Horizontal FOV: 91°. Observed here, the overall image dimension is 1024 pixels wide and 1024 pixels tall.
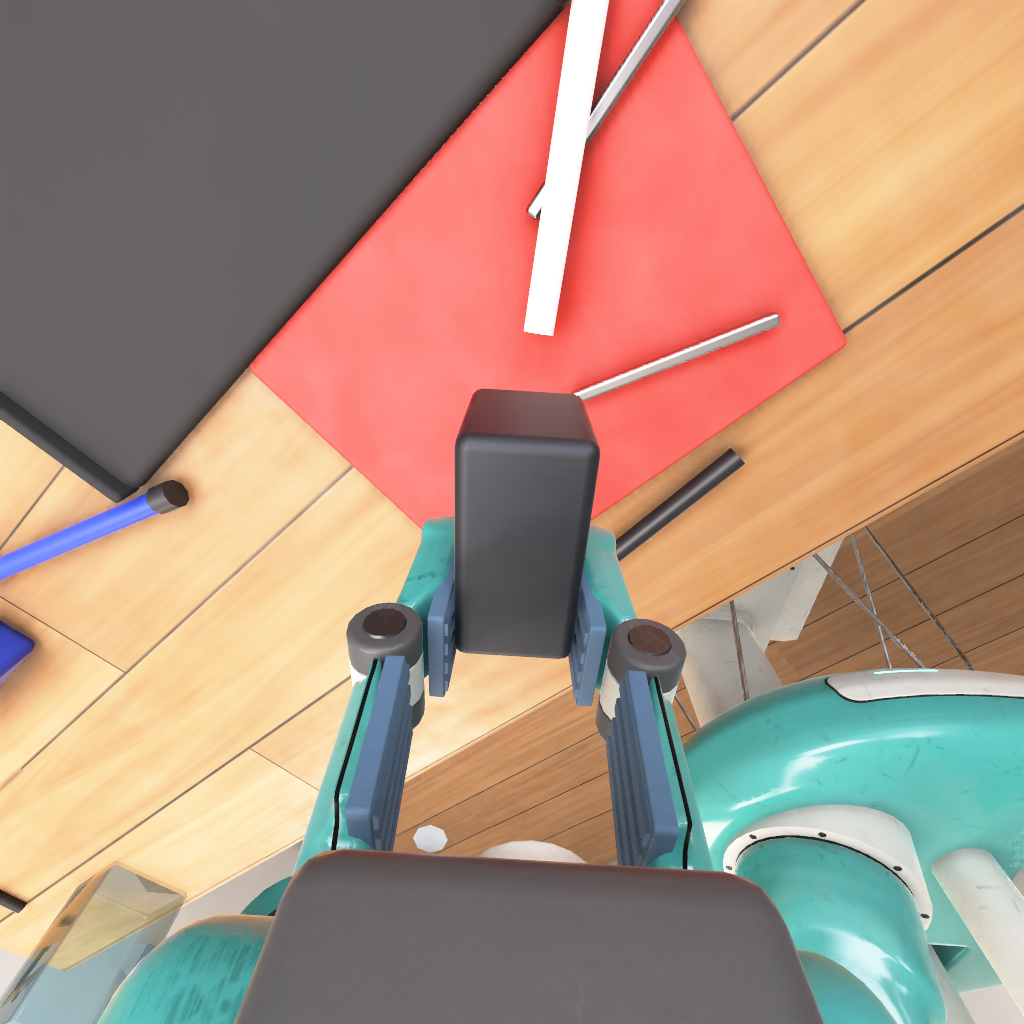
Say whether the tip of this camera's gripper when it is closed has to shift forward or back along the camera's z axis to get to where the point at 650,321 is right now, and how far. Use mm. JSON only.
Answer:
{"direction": "forward", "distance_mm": 146}

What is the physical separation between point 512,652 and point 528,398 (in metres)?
0.06

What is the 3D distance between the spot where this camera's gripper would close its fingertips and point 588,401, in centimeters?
19.6

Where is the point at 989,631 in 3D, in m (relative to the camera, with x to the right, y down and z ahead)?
(1.274, 0.319, 1.328)

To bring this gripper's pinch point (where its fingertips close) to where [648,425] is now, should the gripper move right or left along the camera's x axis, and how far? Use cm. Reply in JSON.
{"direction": "right", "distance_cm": 8.4}

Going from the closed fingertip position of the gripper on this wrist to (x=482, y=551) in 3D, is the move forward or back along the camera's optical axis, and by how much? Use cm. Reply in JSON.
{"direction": "back", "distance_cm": 3.2}

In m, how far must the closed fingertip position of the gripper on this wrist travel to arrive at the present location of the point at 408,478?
0.21

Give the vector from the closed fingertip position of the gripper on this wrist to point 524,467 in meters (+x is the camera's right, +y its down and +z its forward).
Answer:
(0.001, -0.028, -0.041)

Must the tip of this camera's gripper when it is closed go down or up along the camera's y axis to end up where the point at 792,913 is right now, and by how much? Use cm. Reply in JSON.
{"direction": "down", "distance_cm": 28.4}

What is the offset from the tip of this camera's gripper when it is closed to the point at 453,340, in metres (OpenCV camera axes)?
(-0.035, -0.120, 0.154)

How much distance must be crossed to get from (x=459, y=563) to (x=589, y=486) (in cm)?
3.2

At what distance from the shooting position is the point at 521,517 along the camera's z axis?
0.10 meters

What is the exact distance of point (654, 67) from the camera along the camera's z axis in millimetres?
229

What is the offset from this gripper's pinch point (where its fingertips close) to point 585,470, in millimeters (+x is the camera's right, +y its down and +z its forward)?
(13, -28, -41)

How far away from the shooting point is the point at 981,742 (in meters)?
0.40

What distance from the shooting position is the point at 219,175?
0.816 feet

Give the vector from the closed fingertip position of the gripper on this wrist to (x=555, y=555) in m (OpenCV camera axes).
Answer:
(0.008, -0.011, -0.032)

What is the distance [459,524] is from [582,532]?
0.03m

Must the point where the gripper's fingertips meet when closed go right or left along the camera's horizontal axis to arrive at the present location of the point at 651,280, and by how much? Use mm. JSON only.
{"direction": "right", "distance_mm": 75}

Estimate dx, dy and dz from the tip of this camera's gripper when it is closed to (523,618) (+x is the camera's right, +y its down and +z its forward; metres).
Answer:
(0.001, 0.004, -0.024)
